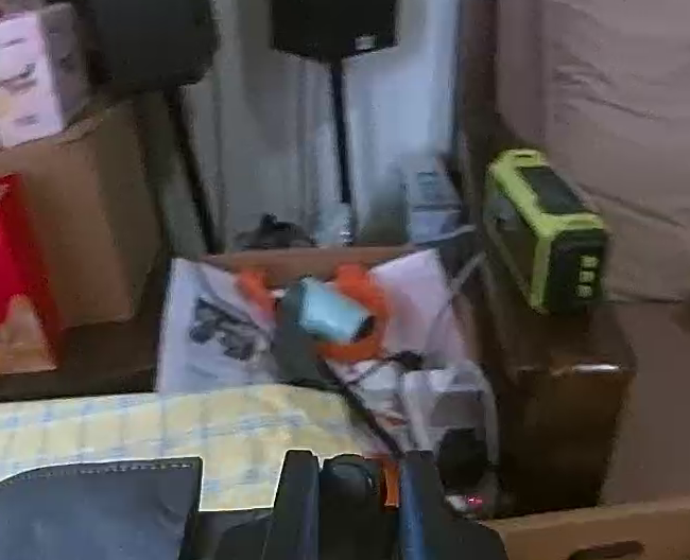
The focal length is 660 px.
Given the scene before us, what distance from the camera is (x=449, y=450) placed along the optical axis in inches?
23.01

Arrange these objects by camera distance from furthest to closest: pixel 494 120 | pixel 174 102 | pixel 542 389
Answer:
pixel 494 120, pixel 174 102, pixel 542 389

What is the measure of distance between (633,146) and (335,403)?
549mm

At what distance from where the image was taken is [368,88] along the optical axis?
3.580ft

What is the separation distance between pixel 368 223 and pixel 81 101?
1.896 feet

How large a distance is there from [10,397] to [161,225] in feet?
1.382

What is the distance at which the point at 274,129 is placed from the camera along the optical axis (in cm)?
111.2

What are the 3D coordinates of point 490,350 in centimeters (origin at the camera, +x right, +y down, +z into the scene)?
(14.2, 6.8, 62.1)

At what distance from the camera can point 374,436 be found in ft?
2.149

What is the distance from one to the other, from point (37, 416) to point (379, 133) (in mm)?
840

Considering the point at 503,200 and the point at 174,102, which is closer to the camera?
the point at 503,200

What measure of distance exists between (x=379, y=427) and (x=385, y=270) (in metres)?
0.239

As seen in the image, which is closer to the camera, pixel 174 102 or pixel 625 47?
pixel 625 47

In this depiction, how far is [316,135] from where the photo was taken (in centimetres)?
110.2

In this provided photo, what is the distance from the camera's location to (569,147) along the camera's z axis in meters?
0.790

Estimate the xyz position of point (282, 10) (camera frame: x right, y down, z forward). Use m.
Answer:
(-0.090, -0.390, 0.886)

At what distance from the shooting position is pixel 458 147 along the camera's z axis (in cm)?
106.7

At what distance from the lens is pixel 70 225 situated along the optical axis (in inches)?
29.73

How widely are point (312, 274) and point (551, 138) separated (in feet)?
1.183

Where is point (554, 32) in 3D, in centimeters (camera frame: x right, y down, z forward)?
(27.9, -33.3, 79.9)

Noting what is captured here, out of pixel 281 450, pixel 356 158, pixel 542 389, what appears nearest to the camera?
pixel 281 450

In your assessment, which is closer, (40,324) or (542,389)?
(542,389)

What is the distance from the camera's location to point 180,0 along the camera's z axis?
742mm
